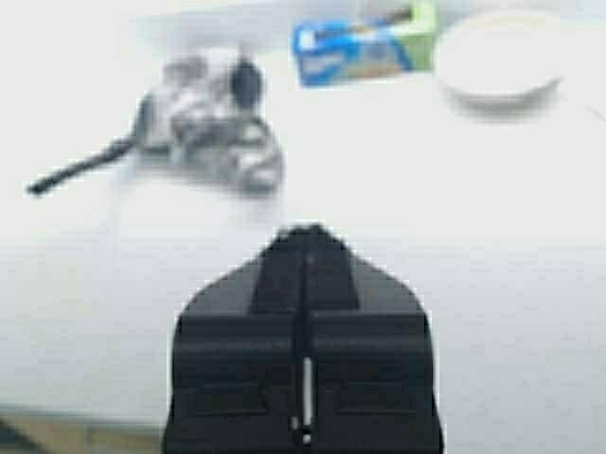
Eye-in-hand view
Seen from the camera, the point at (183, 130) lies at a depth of 30.9 in.
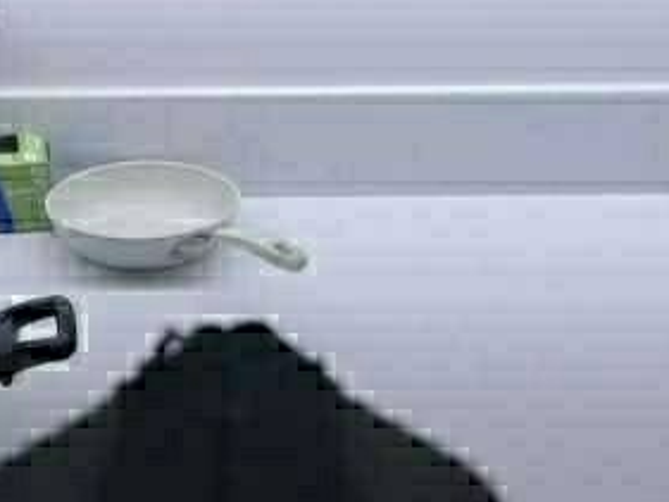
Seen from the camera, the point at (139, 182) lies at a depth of 52.1 in.
